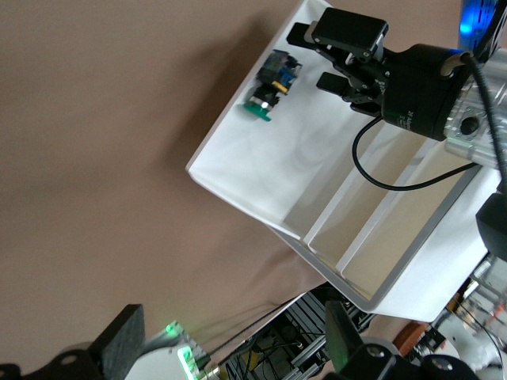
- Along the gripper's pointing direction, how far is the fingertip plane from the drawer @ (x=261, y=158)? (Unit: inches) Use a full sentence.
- Moving straight along its axis, the tool tip reaches the level of the drawer @ (x=261, y=158) after 11.2in.
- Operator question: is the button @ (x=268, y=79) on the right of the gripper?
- yes
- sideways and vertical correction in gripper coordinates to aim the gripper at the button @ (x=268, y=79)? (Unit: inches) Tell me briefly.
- Shift 0.9in right and 6.7in up.
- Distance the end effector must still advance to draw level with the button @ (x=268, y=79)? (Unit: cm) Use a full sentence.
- Along where the gripper points, the separation between its tips and the button @ (x=268, y=79) is 18.5cm.
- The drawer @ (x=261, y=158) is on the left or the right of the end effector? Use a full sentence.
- Relative to my fingers, the drawer @ (x=261, y=158) is on my right.
